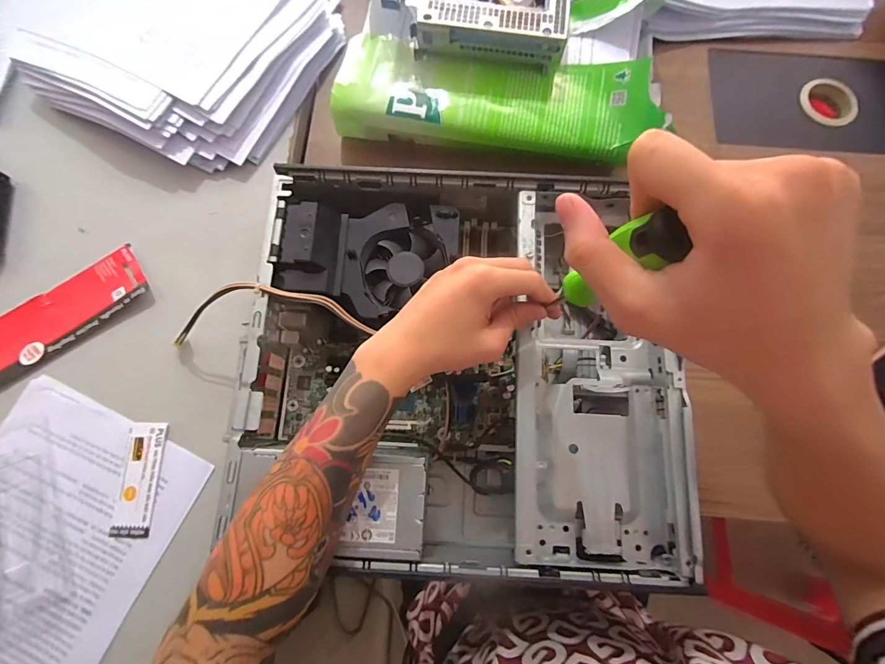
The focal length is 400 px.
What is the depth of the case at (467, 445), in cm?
37.9
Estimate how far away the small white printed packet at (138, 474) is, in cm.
38.8
